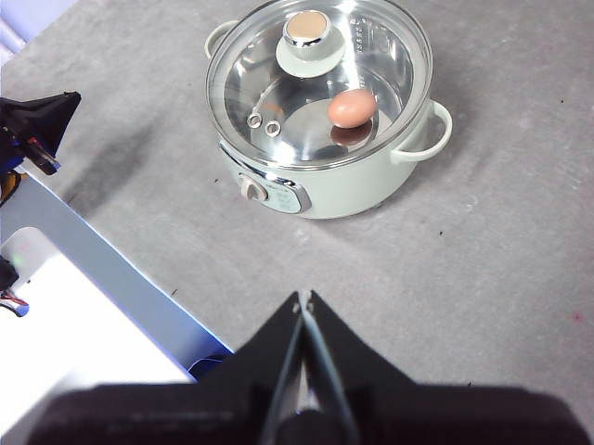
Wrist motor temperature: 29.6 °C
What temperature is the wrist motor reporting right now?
It reads 29.6 °C.

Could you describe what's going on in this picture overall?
A pale electric cooking pot with a clear lid sits on a grey, concrete-like surface, with an egg visible through the lid. Dark gripper parts poke in from the bottom edge and the left side. A bluish-edged object with a bright white interior fills the lower left corner.

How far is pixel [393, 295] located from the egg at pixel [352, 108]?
212mm

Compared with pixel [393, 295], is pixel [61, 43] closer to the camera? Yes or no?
no

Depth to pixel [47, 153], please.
507mm

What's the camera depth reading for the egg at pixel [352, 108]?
449mm

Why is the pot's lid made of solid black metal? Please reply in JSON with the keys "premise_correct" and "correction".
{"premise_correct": false, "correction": "The lid is not solid black metal; it is see-through, with a metallic rim."}

